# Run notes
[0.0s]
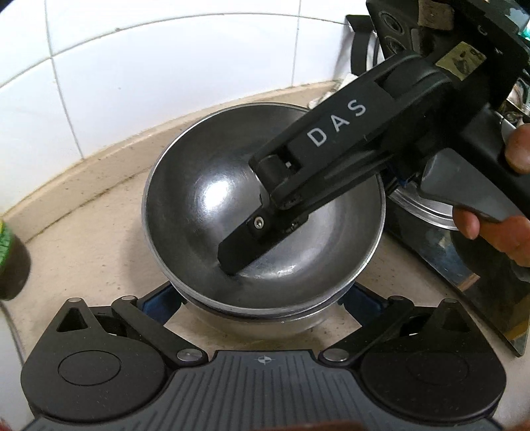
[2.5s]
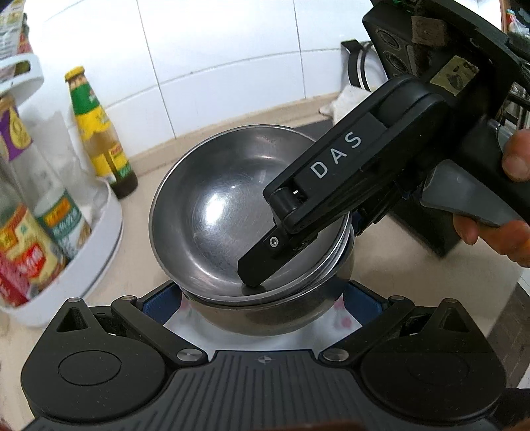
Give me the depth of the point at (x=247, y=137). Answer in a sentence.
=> Judging by eye, the point at (x=247, y=137) is 15.0 cm from the camera.
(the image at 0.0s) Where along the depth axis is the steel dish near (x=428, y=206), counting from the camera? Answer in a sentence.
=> The camera is separated from the steel dish near (x=428, y=206) by 22.4 cm.
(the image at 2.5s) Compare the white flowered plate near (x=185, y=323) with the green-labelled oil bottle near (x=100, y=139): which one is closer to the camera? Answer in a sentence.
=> Checking the white flowered plate near (x=185, y=323) against the green-labelled oil bottle near (x=100, y=139), the one with less depth is the white flowered plate.
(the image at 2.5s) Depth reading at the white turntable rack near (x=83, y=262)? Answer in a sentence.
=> The z-distance from the camera to the white turntable rack near (x=83, y=262) is 26.4 cm.
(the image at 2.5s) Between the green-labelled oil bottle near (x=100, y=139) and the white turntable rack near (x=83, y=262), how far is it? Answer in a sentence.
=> The distance separating the white turntable rack near (x=83, y=262) and the green-labelled oil bottle near (x=100, y=139) is roughly 22.9 cm.
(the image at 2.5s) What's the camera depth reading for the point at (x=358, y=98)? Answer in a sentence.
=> The distance between the lens and the point at (x=358, y=98) is 52.7 cm.
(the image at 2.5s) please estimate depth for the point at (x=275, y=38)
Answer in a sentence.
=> In camera coordinates, the point at (x=275, y=38) has a depth of 45.8 cm.
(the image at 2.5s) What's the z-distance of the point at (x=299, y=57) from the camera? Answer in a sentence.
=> Measured from the camera, the point at (x=299, y=57) is 50.7 cm away.
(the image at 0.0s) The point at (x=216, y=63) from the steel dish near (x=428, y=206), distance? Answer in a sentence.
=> The vector from the point at (x=216, y=63) to the steel dish near (x=428, y=206) has a length of 29.9 cm.
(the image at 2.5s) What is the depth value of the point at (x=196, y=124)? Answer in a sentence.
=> Relative to the camera, the point at (x=196, y=124) sits at a depth of 50.9 cm.
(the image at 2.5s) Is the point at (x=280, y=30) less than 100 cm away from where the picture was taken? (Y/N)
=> Y
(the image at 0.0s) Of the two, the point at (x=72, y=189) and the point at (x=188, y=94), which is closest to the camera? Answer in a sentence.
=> Comparing the point at (x=72, y=189) and the point at (x=188, y=94), the smaller distance from the camera belongs to the point at (x=72, y=189).
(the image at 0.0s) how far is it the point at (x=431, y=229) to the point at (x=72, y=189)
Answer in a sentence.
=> The 3D distance between the point at (x=431, y=229) and the point at (x=72, y=189) comes to 38.1 cm.
